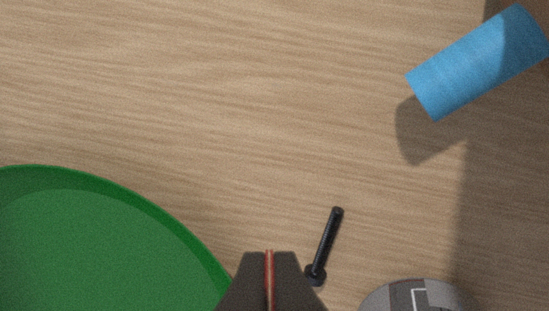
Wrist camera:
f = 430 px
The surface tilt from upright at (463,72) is 74 deg.
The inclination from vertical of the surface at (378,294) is 0 deg.
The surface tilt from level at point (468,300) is 90 deg.
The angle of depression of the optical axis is 65 deg.
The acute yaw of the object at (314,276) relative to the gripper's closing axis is 75 deg.
